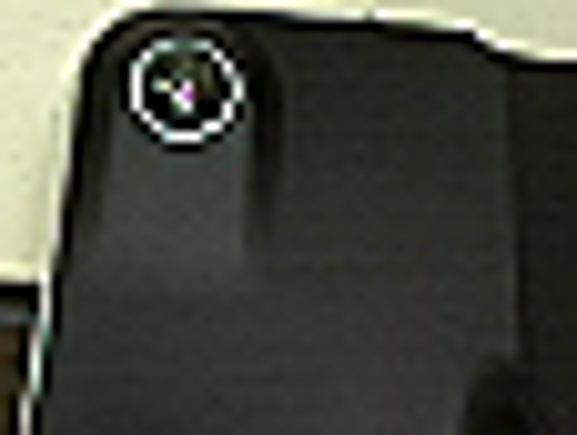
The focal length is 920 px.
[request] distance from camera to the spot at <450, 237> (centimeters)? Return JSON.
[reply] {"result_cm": 45.7}
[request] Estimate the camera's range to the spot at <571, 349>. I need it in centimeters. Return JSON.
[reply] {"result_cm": 47.5}
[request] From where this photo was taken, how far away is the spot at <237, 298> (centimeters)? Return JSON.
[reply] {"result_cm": 44.2}
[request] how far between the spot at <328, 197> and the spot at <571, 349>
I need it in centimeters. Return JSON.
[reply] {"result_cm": 15.1}
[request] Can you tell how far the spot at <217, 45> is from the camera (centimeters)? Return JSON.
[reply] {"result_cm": 46.3}
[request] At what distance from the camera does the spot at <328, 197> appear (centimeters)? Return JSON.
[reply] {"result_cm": 45.8}
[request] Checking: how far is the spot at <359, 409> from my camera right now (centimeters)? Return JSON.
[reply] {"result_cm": 42.9}
